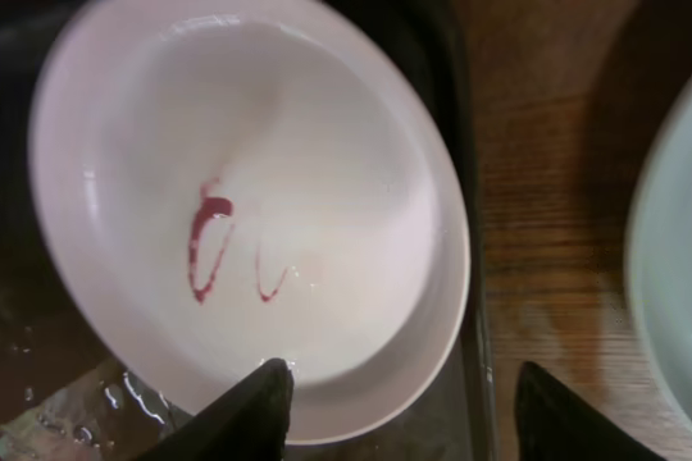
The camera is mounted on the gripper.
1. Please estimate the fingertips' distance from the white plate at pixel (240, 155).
12.7 cm
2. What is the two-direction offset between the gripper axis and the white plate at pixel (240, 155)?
6.9 cm to the left and 2.6 cm up
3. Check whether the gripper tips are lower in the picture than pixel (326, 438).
no
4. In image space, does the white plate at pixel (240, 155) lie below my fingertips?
no
